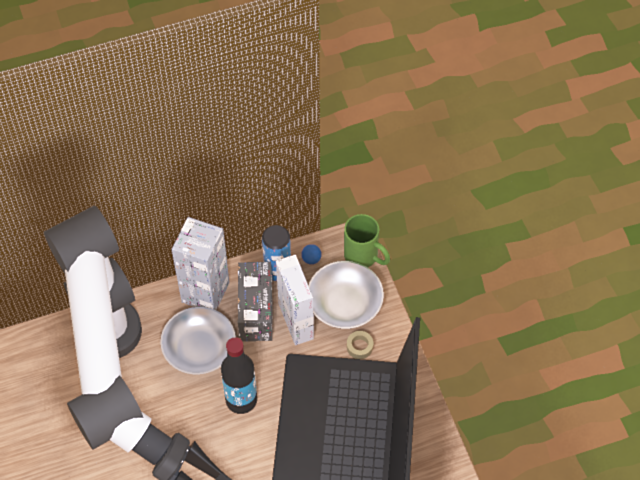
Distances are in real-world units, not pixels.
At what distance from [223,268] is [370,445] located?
0.43 m

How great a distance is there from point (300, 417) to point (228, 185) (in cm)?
71.9

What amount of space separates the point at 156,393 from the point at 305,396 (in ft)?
0.92

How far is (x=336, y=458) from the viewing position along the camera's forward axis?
2.67m

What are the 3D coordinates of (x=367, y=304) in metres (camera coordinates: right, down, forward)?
(0.092, 0.125, 2.831)

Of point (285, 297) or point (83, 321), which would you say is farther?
point (285, 297)

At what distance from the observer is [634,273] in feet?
12.12

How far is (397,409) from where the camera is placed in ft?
8.71

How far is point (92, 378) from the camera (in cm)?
245.5

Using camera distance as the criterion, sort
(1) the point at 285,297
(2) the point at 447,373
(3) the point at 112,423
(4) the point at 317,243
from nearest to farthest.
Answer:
(3) the point at 112,423 < (1) the point at 285,297 < (4) the point at 317,243 < (2) the point at 447,373

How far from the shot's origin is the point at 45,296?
337.2 centimetres

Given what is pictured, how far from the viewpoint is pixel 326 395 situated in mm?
2729

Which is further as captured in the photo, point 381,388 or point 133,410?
point 381,388

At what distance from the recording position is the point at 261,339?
2.79 meters

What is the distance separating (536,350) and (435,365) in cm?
25.2

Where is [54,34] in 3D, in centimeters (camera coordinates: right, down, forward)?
(-73.9, -57.2, 408.0)

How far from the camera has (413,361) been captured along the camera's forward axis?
2553 mm

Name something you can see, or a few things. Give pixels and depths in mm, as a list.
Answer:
- box (295, 299): 2650 mm
- can (275, 246): 2749 mm
